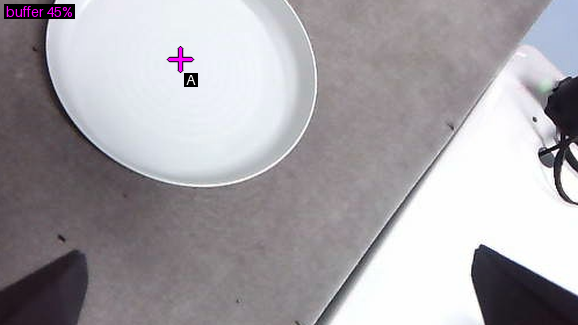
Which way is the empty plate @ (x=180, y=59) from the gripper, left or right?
Left
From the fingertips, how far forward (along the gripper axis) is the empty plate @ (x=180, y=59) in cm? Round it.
27 cm
